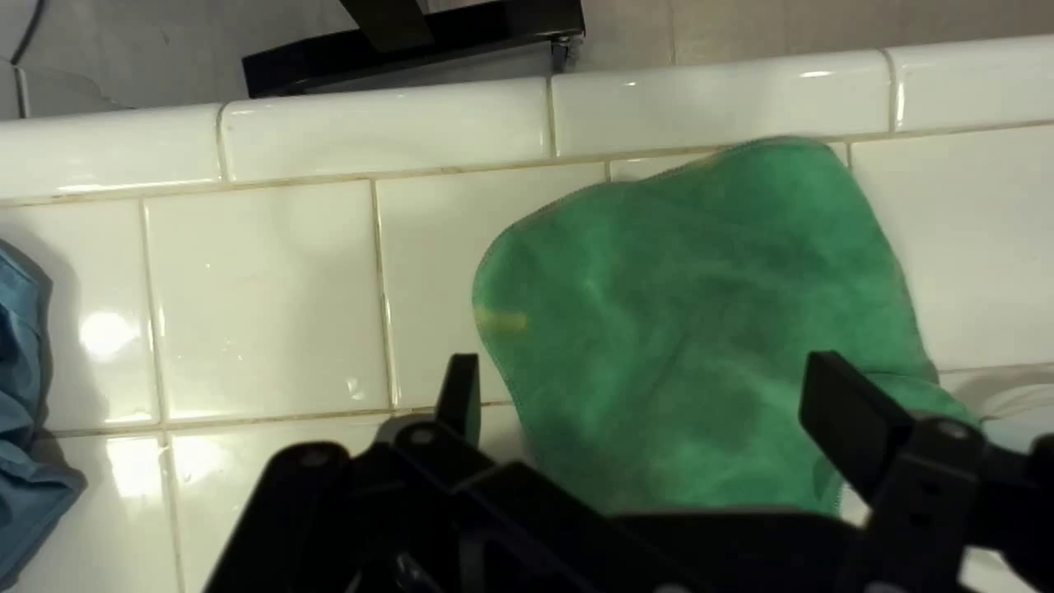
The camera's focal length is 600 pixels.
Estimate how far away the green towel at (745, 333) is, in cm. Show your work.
Physical span ≈ 19.2 cm
Endpoints: (524, 434), (898, 264)
Span in pixels = √((898 − 524)² + (434 − 264)²) = 411 px
Depth = focal length × physical span ÷ span in pixels = 600 × 19.2 ÷ 411 = 28.0 cm
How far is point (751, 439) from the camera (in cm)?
28.4
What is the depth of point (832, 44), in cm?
121.6
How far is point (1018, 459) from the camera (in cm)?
11.5
